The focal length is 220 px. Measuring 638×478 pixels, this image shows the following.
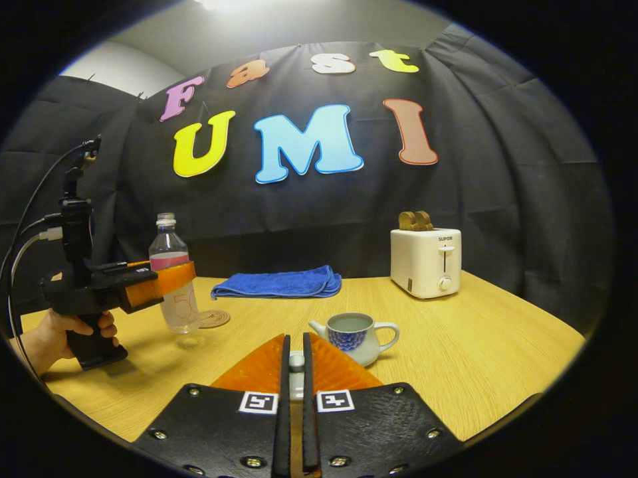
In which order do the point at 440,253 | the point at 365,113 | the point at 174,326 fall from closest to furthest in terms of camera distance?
the point at 174,326 → the point at 440,253 → the point at 365,113

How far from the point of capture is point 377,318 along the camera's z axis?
1.175ft

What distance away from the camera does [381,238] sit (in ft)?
2.050

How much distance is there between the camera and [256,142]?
2.116ft

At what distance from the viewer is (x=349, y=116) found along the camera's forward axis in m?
0.607

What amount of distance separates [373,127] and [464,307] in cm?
63.6

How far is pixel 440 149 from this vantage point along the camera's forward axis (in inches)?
23.11

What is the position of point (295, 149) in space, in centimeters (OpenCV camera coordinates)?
(-6.9, -33.2, 63.2)

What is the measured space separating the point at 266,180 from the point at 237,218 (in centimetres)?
16.7

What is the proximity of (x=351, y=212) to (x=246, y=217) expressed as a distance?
335 millimetres

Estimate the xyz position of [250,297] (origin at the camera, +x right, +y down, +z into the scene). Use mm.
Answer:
(-173, 169, 503)

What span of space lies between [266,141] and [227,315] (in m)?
0.619

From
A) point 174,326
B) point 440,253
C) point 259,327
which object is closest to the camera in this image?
point 174,326

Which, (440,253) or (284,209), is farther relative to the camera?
(284,209)

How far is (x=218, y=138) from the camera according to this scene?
63.4 centimetres

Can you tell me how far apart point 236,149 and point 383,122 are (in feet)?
1.706

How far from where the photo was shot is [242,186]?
654 millimetres

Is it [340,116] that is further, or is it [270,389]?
[340,116]

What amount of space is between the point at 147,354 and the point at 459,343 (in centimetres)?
47.2

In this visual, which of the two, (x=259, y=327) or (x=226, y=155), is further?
(x=226, y=155)

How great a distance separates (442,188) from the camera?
23.51 inches

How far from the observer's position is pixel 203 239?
0.661m

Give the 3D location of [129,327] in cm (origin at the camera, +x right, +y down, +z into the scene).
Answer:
(-37.9, 20.7, 26.5)
